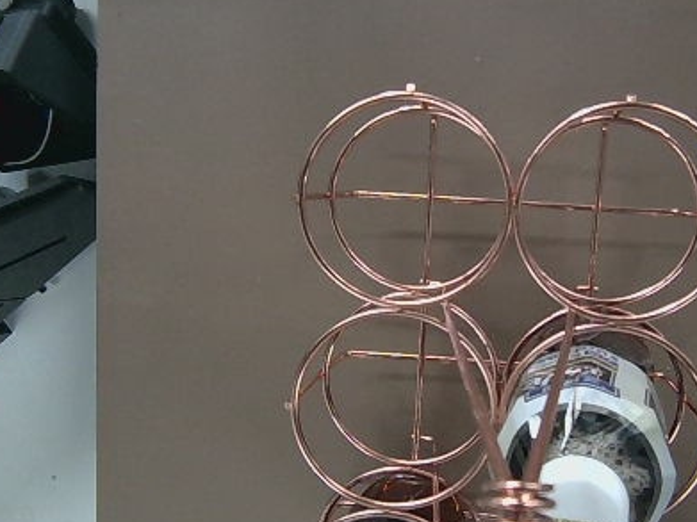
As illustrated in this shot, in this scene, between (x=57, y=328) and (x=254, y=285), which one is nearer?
(x=254, y=285)

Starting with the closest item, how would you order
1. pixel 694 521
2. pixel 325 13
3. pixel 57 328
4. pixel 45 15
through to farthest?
pixel 694 521 → pixel 325 13 → pixel 45 15 → pixel 57 328

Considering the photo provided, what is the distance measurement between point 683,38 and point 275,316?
0.908 ft

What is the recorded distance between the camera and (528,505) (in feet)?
0.59

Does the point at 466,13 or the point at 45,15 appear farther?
the point at 45,15

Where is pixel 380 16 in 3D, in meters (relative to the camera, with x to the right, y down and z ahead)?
(0.019, -0.138, 0.480)

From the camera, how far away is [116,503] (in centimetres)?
50.8

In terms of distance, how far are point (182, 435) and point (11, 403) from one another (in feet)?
0.65

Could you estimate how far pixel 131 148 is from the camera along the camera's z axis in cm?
50.8

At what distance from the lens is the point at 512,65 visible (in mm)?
464

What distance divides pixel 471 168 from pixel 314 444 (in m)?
0.18

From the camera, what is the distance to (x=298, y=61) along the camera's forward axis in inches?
19.26

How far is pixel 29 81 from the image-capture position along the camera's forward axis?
0.49 metres

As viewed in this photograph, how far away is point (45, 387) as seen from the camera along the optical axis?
2.049 ft

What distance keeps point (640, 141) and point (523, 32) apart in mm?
89

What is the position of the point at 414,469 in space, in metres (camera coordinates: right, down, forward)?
(0.036, 0.114, 0.447)

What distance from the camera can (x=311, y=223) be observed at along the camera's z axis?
0.49m

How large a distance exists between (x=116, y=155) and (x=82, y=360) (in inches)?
7.09

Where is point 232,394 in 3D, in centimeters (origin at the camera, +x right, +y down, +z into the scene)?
(-6.8, 7.9, 49.4)

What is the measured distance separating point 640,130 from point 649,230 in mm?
55

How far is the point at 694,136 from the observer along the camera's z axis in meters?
0.44

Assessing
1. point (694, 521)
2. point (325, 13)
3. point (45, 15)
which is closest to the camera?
point (694, 521)

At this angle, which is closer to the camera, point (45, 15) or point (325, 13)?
point (325, 13)
